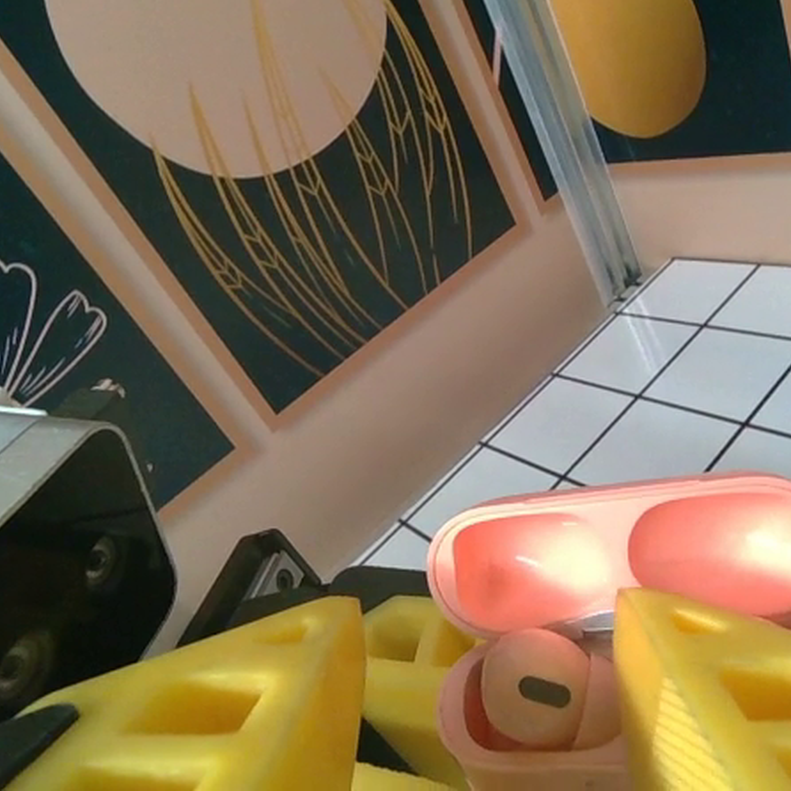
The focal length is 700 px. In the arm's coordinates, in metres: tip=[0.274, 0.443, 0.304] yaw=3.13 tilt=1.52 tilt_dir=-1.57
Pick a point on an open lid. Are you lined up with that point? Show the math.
Open lid: at (641, 552)
Going straight down, the gripper lands at: (527, 694)
Error right in the image: about 0.022 m
Error up in the image: about 0.011 m
Image right, in the arm's axes = (cos(yaw), sin(yaw)) = (cos(3.13), sin(3.13)) = (-1.000, 0.012)
Image up, in the arm's axes = (-sin(yaw), cos(yaw)) = (-0.012, -1.000)
Move = error right * image right + error up * image up = 0.022 * (-1.000, 0.012) + 0.011 * (-0.012, -1.000) = (-0.022, -0.011) m
New position = tip + move = (0.274, 0.443) + (-0.022, -0.011) = (0.252, 0.432) m
Length of the move = sqrt((-0.022)^2 + (-0.011)^2) = 0.025 m
Lined up (within 0.02 m)? 0.025 >= 0.02, so no
